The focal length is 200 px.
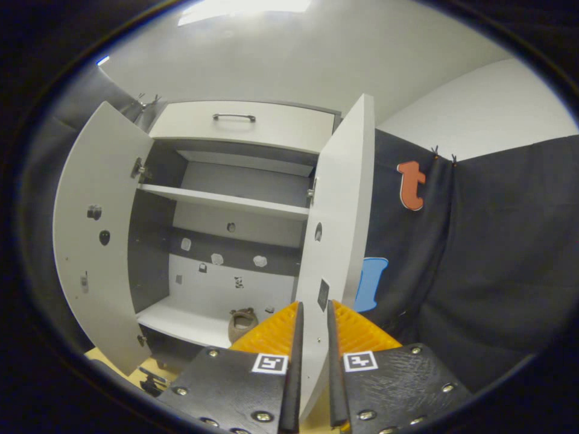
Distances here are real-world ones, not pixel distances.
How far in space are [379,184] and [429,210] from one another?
326 millimetres

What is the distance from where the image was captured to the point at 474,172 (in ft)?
2.23

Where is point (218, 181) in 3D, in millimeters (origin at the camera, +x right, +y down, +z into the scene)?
(-283, -156, 716)

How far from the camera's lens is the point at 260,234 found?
0.71 m

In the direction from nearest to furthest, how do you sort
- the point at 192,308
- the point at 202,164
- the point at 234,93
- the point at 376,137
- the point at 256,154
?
1. the point at 256,154
2. the point at 192,308
3. the point at 202,164
4. the point at 376,137
5. the point at 234,93

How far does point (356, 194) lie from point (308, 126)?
36.9cm

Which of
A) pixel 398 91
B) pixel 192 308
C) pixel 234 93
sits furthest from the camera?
pixel 234 93

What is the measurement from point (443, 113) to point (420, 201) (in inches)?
47.20

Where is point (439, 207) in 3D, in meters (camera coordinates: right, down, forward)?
(0.781, -0.066, 0.793)

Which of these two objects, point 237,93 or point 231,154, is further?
point 237,93

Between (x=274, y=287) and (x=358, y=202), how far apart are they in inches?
24.34

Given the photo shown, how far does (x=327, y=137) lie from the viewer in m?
0.45

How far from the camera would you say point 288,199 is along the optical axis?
735 mm

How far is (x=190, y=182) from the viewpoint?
2.309 ft

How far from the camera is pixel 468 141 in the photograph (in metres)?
0.80

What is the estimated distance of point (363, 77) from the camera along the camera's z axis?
1.31 meters

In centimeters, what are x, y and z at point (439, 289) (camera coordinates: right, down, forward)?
(73.0, 41.1, 68.1)

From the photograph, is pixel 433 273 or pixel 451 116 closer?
pixel 433 273

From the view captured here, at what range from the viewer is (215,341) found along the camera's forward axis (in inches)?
17.22

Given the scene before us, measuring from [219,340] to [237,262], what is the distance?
33.3 centimetres

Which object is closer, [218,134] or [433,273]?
[218,134]

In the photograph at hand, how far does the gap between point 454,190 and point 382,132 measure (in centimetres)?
56.3

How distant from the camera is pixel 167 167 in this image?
0.56 metres
